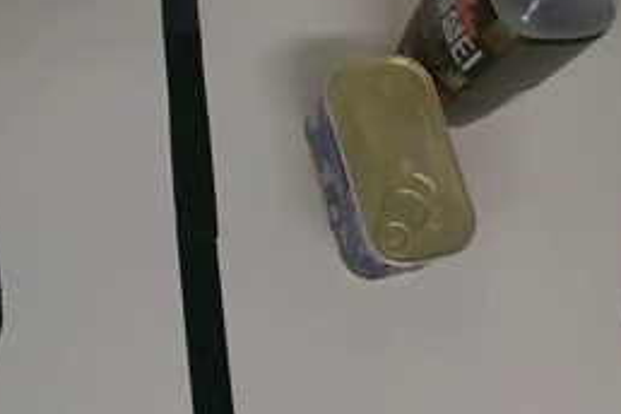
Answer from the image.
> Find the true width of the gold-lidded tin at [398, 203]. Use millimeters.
67 mm.
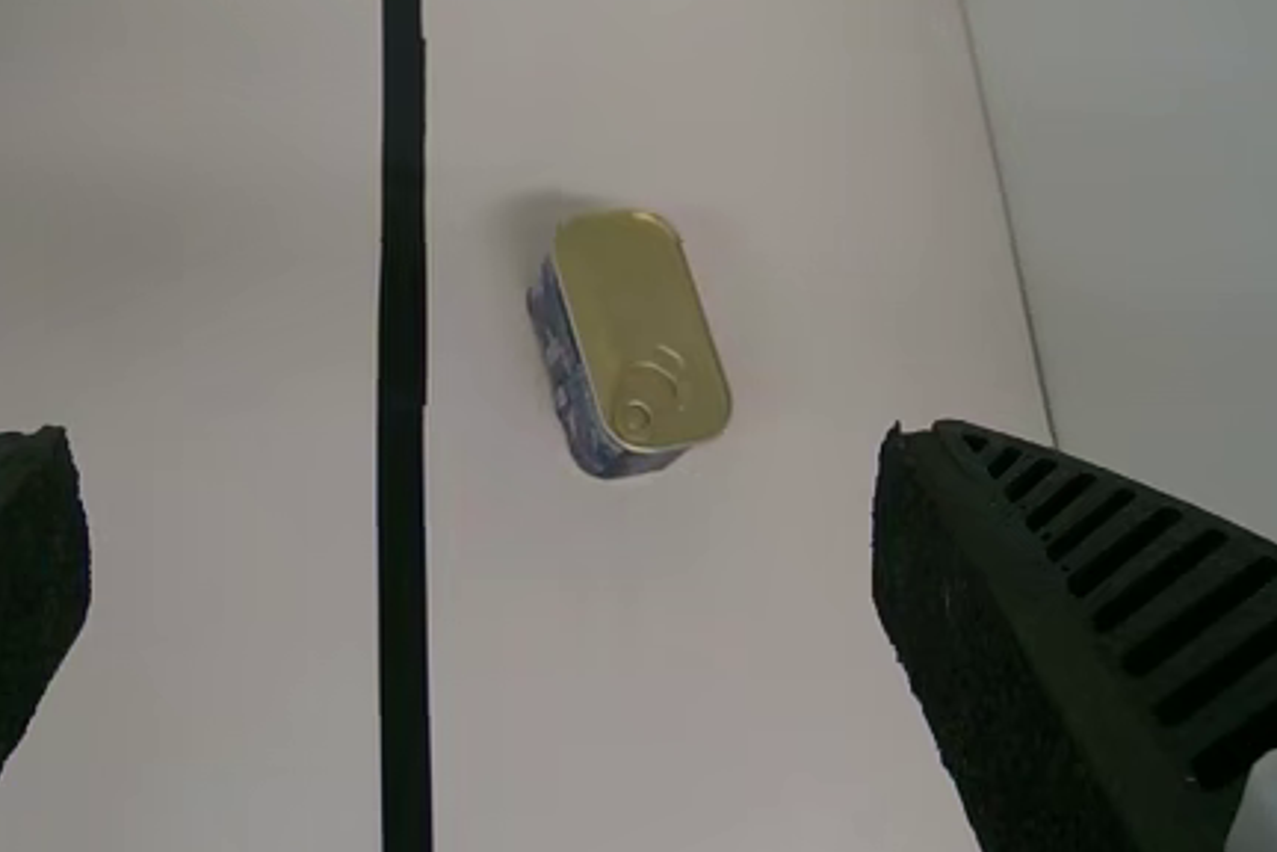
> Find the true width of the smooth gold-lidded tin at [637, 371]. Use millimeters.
65 mm.
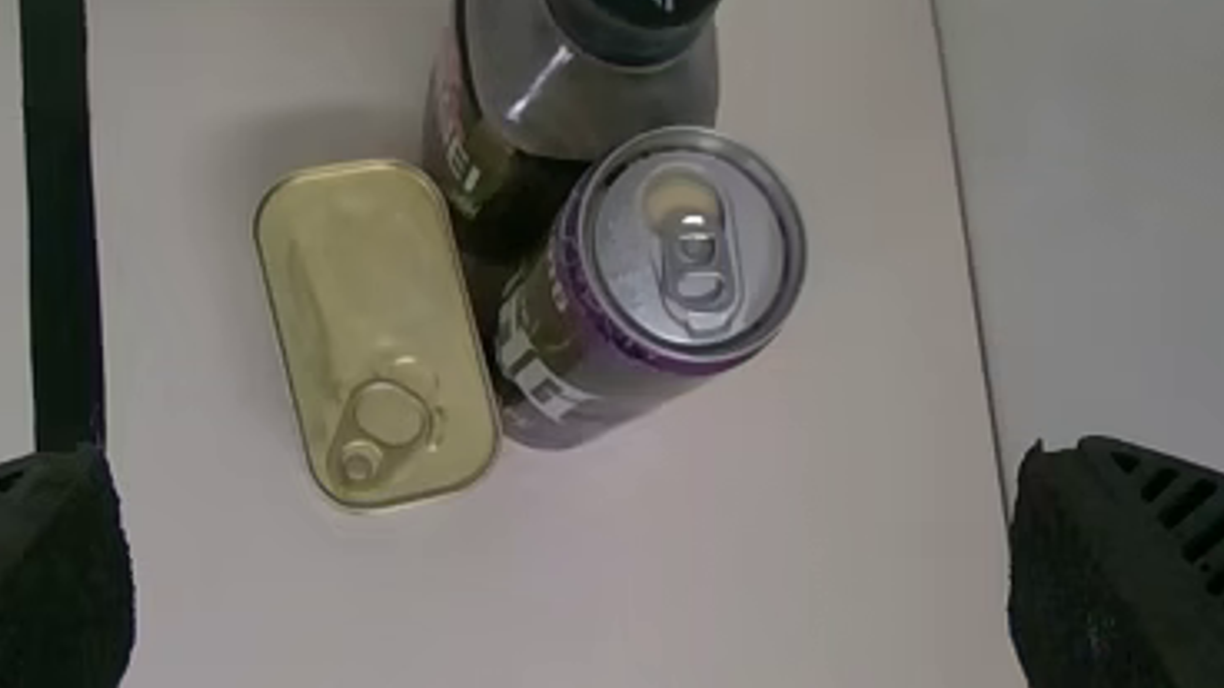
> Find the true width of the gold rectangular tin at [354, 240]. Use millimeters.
53 mm.
